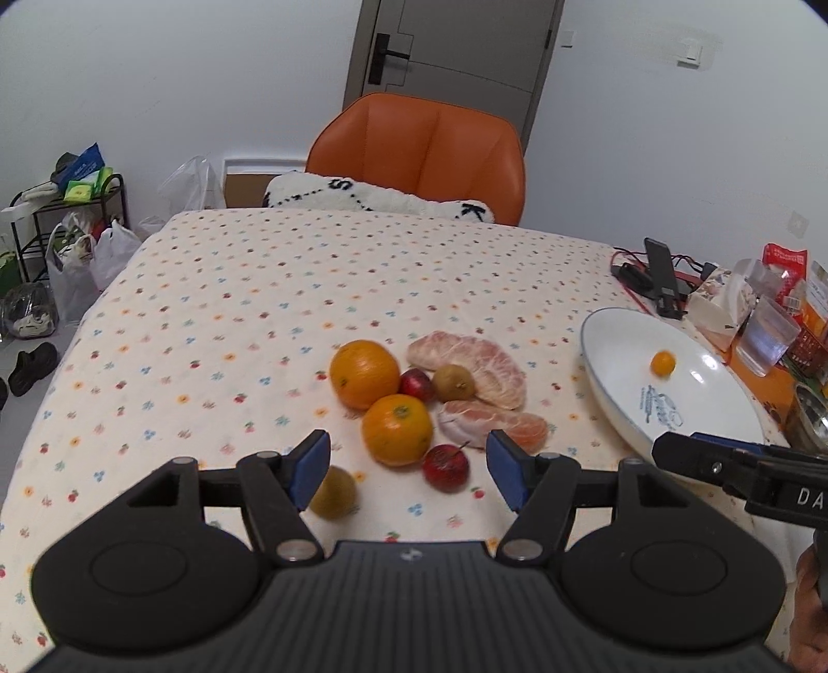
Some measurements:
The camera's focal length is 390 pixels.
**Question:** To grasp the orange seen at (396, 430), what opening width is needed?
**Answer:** about 38 millimeters

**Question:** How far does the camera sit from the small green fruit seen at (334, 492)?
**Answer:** about 170 millimeters

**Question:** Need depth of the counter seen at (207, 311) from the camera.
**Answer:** about 279 millimeters

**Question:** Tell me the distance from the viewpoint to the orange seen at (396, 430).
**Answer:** about 192 millimeters

